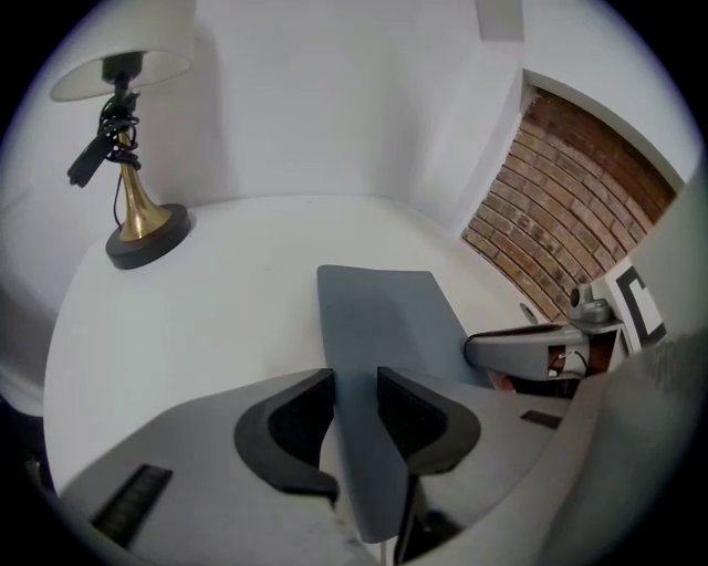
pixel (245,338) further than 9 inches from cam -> No
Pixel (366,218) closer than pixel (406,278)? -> No
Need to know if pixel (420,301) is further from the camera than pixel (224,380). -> Yes
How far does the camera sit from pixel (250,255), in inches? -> 6.9
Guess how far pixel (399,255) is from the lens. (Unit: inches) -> 10.3
